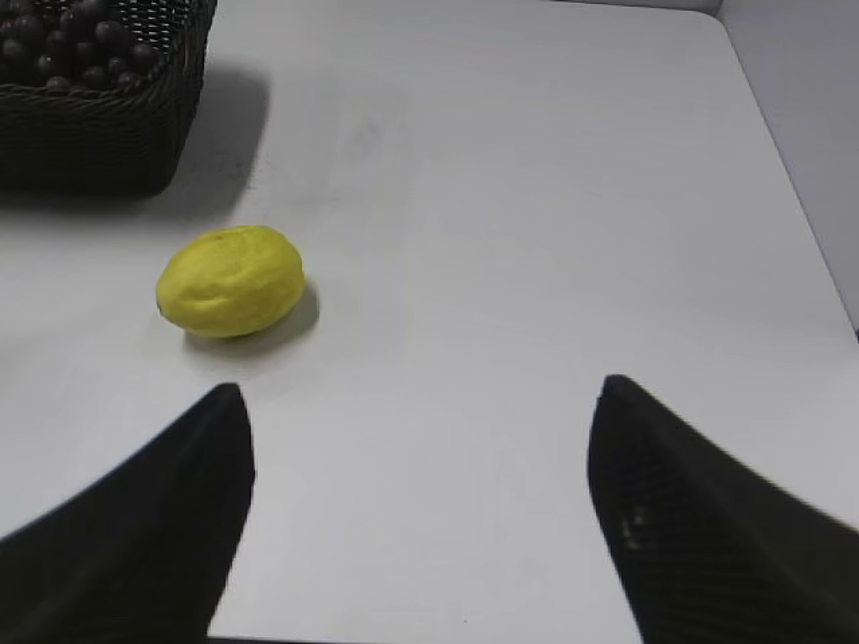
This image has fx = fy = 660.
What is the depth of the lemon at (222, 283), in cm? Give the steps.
Actual span ≈ 8.1 cm
Edge pixels: (155, 297), (302, 268)
Span in the image = √((302 − 155)² + (297 − 268)²) = 150 px
Depth = focal length × actual span / span in the image = 660 × 8.1 / 150 = 35.6 cm
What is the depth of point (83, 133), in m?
0.400
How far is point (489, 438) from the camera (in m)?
0.370
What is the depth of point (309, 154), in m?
0.510
